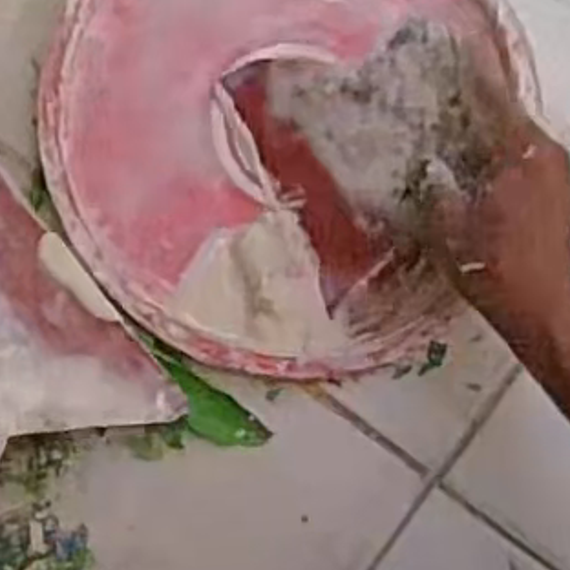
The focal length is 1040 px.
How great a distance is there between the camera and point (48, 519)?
587 mm

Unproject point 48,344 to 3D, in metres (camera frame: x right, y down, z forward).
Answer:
(-0.127, 0.032, 0.558)

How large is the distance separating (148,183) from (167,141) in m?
0.027

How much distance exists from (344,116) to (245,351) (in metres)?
0.145

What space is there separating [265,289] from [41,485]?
0.563 feet

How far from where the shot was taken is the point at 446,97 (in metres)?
0.575

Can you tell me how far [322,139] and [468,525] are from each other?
0.803 ft

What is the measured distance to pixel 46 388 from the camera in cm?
54.8

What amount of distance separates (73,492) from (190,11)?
28.6 centimetres

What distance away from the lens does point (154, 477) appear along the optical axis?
598mm

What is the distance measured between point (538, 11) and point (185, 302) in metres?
0.278

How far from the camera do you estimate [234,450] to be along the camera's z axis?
60.6 cm

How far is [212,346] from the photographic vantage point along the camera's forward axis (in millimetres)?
596

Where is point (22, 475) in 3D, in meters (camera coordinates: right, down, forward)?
(-0.150, 0.110, 0.588)

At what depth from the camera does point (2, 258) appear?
0.564m

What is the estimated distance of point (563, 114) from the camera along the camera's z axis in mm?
653

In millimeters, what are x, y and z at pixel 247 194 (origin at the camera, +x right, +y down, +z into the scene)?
(-22, -52, 615)

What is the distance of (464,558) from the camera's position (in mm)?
610
